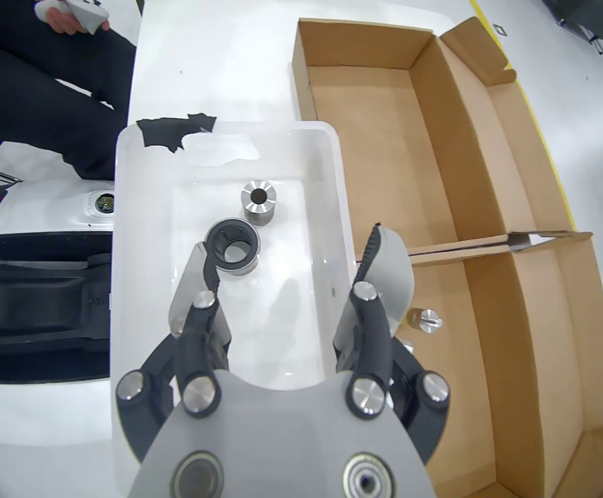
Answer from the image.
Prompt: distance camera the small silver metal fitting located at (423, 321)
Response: Approximately 23.9 cm.

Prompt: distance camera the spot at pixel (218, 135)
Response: Approximately 21.0 cm.

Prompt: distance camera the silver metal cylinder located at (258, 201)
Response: Approximately 24.5 cm.

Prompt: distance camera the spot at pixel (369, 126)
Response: Approximately 33.5 cm.

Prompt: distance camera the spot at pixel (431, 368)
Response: Approximately 27.5 cm.

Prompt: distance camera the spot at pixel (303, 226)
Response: Approximately 29.3 cm.

